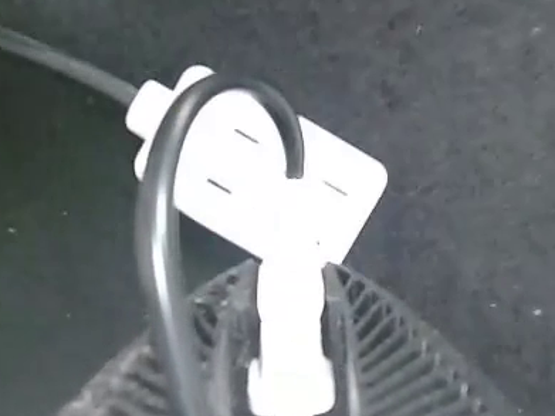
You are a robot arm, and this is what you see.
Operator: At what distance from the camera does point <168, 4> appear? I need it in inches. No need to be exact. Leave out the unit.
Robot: 6
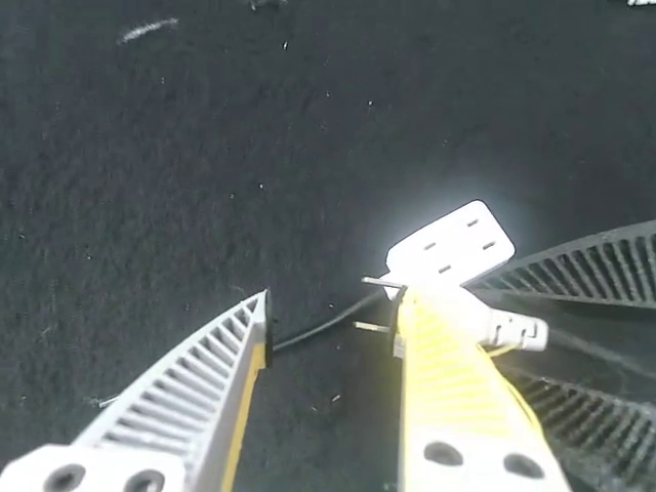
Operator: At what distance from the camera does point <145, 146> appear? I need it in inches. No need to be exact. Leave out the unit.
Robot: 10
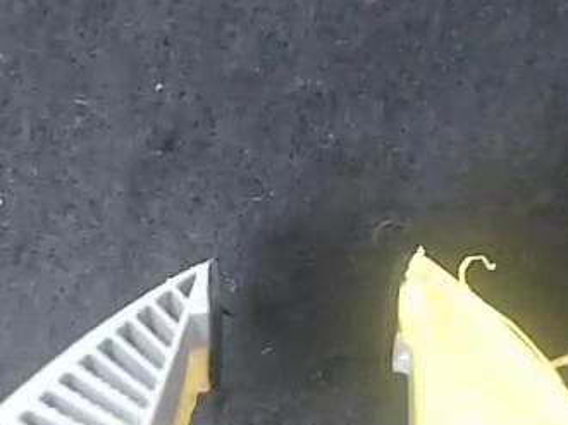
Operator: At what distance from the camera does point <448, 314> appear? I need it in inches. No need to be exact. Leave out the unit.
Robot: 4
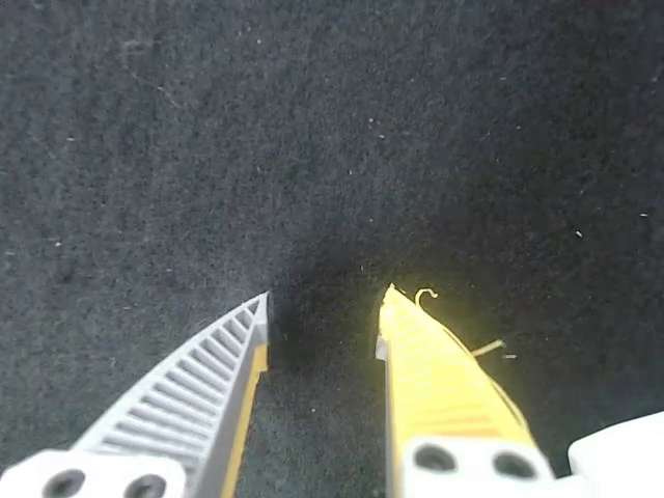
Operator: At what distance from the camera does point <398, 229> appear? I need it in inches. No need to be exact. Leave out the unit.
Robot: 5
